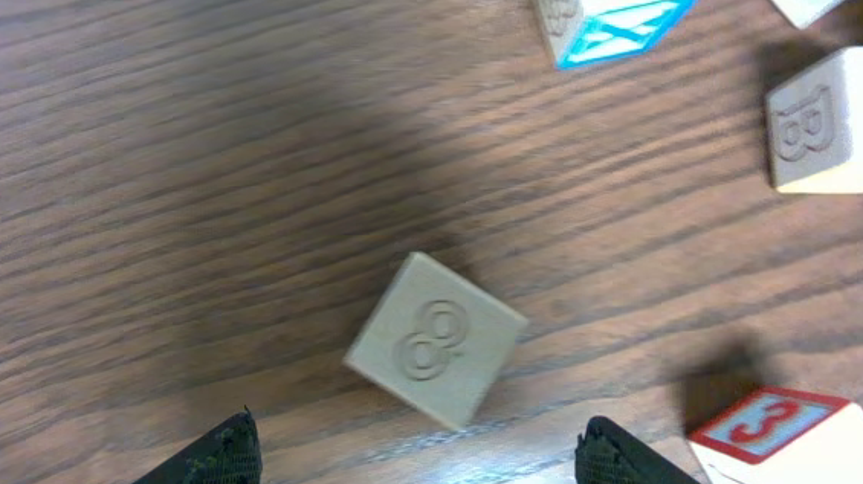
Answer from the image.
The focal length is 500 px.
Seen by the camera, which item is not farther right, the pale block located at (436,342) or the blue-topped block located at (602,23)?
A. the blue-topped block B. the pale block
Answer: B
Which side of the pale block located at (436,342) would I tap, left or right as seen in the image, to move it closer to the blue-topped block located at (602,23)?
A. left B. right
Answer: A
